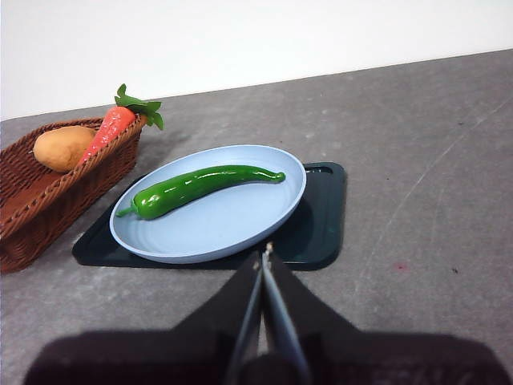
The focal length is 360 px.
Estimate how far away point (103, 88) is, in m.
0.83
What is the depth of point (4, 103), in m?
0.90
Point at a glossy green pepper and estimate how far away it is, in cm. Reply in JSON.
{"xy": [170, 194], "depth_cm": 37.9}
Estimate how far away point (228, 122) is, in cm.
60.7
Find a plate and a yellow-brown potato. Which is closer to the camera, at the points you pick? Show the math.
Plate: pixel (227, 220), depth ≈ 36.1 cm
Yellow-brown potato: pixel (59, 147), depth ≈ 48.6 cm
Depths: 36.1 < 48.6
Closer to the camera: plate
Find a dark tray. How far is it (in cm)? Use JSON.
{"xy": [307, 241], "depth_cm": 31.5}
